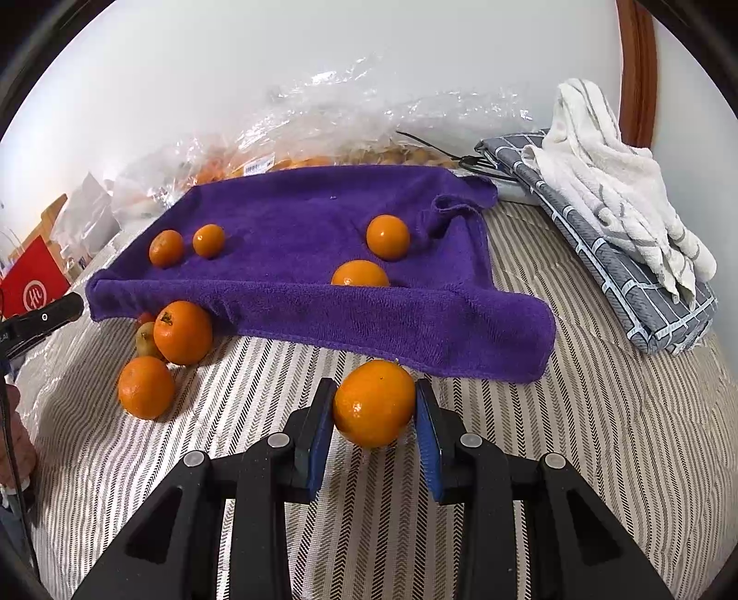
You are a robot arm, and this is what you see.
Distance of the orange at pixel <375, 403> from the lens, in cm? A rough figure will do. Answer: 10 centimetres
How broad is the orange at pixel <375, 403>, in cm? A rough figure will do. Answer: 3 centimetres
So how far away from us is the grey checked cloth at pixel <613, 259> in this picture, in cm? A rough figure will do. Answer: 16 centimetres
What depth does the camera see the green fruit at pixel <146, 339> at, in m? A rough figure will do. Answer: 0.15 metres
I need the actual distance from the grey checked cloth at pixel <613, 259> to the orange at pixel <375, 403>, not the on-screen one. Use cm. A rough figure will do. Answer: 20 centimetres
